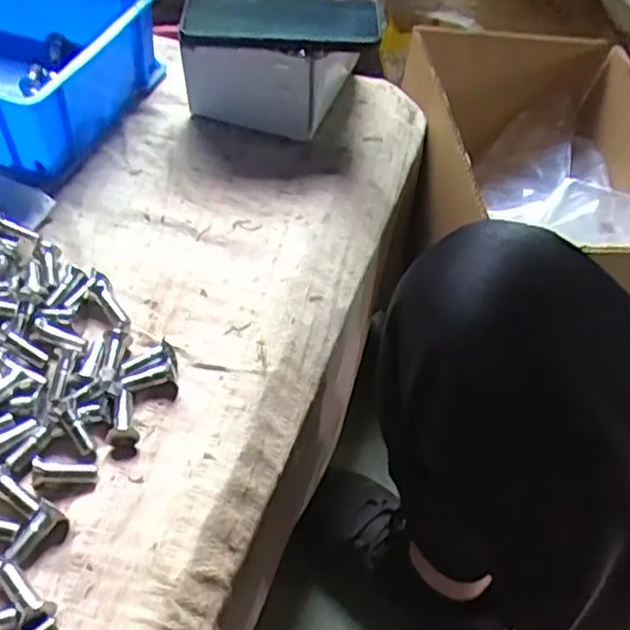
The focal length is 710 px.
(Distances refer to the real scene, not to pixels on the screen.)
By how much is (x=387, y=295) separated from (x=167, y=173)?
0.34 m

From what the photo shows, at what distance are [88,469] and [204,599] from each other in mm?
100

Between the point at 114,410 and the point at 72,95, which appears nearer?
the point at 114,410

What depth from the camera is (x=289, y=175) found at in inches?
24.28

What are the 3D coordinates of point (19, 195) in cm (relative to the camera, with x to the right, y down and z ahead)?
(-23.2, -9.4, 55.6)

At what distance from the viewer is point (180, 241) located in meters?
0.55

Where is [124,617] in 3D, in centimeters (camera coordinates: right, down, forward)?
(-9.9, 15.6, 36.4)

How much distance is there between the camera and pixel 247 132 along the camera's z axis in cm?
64.2

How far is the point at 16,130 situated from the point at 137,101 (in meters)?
0.14

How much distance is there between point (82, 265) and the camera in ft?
1.71

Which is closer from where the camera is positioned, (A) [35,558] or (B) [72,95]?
(A) [35,558]

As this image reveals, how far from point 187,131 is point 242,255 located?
165mm

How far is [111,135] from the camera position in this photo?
2.047 ft

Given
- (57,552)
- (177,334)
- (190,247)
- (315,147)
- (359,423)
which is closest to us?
(57,552)

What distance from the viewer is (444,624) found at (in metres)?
0.59

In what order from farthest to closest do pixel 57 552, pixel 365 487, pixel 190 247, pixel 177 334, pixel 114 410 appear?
pixel 365 487 → pixel 190 247 → pixel 177 334 → pixel 114 410 → pixel 57 552

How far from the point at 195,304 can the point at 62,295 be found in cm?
9.2

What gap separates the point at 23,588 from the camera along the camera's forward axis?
0.36 m

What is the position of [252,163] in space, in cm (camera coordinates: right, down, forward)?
(-5.4, -13.0, 60.8)

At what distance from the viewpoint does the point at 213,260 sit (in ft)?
1.76

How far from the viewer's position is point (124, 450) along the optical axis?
16.96 inches

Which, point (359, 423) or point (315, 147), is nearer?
point (315, 147)

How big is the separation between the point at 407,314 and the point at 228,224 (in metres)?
0.23
